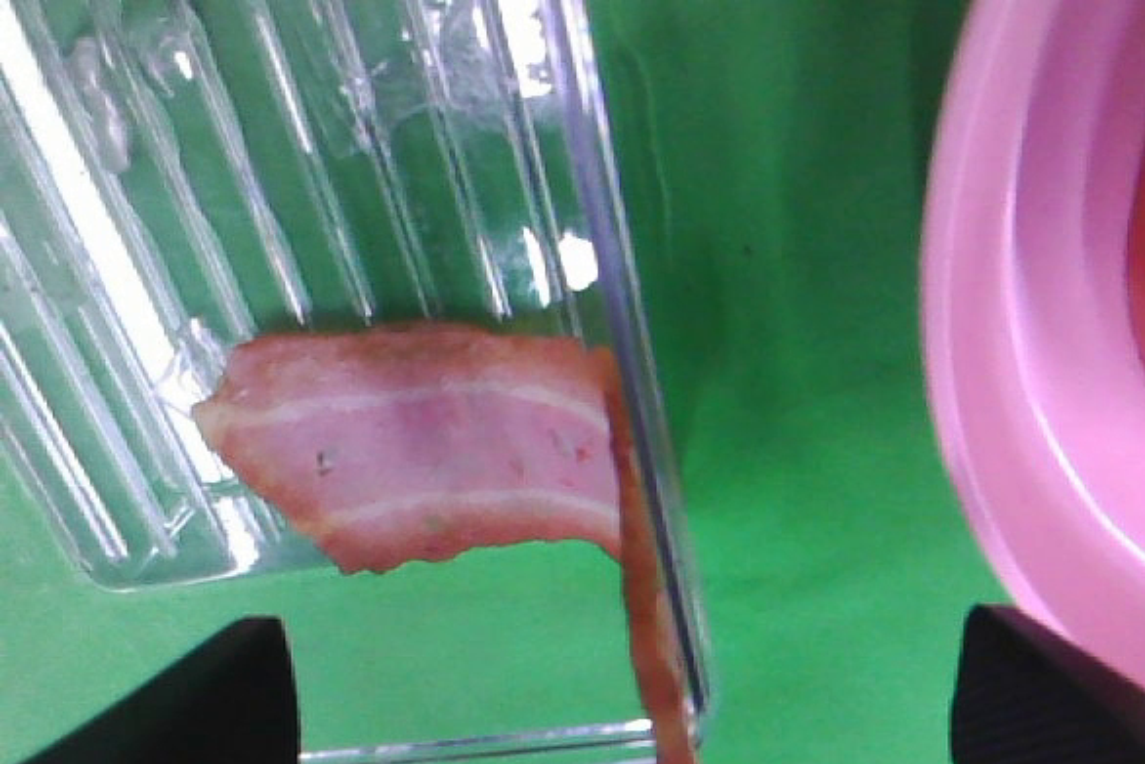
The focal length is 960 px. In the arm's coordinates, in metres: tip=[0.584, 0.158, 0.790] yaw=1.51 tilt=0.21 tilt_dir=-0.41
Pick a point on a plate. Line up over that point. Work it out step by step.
Plate: at (1108, 518)
Going straight down, the gripper lands at: (641, 434)
Gap right in the image ≈ 0.077 m
Gap up in the image ≈ -0.004 m
Image right, in the arm's axes = (cos(yaw), sin(yaw)) = (cos(1.51), sin(1.51)) = (0.061, 0.998)
Image up, in the arm's axes = (-sin(yaw), cos(yaw)) = (-0.998, 0.061)
Move = gap right × image right + gap up × image up = 0.077 × (0.061, 0.998) + (-0.004) × (-0.998, 0.061) = (0.009, 0.077) m
Goal = tip + move = (0.584, 0.158) + (0.009, 0.077) = (0.593, 0.235) m
Distance to move = √(0.009² + 0.077²) = 0.078 m
Lined up already (within 0.02 m)? 0.078 ≥ 0.02, so no
